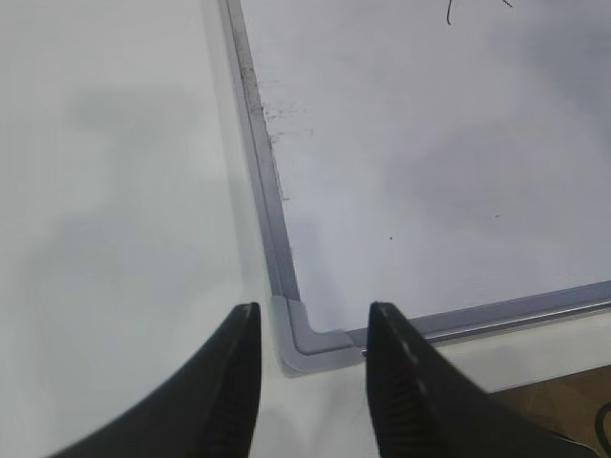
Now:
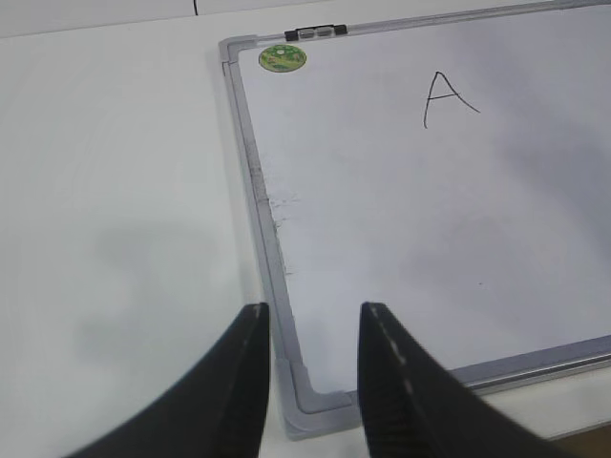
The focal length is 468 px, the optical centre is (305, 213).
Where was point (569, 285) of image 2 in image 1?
[595, 219]
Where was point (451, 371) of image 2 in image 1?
[459, 311]
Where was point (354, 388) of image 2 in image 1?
[355, 328]
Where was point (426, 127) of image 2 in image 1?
[449, 23]
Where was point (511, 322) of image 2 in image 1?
[528, 259]
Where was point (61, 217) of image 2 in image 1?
[19, 121]
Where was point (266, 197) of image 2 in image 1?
[260, 106]
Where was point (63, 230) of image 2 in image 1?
[23, 137]
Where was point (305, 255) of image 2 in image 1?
[304, 177]
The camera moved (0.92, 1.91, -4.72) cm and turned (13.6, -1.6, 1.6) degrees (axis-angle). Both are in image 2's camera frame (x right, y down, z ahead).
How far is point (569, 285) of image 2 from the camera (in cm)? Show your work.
Match in image 1: (595, 219)
Lens distortion: small
Corrected for the turn = (595, 219) rotated by (-13.6, 1.6, -1.6) degrees = (624, 325)
Parallax in x = 624 - 569 = 55 px
Pixels from centre = 624 - 305 = 319 px
Depth = (focal length · move right - pixels from centre · move ahead) / parallax = (468 · 0.92 - 319 · (-4.72)) / 55 = (430.56 - (-1505.68)) / 55 = 1936.24 / 55 = 35.2 cm
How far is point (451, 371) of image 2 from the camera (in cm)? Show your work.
Match in image 1: (459, 311)
Lens distortion: small
Corrected for the turn = (459, 311) rotated by (-13.6, 1.6, -1.6) degrees = (492, 432)
Parallax in y = 432 - 371 = 61 px
Pixels from centre = 432 - 213 = 219 px
Depth = (focal length · move down - pixels from centre · move ahead) / parallax = (468 · 1.91 - 219 · (-4.72)) / 61 = (893.88 - (-1033.68)) / 61 = 1927.56 / 61 = 31.6 cm
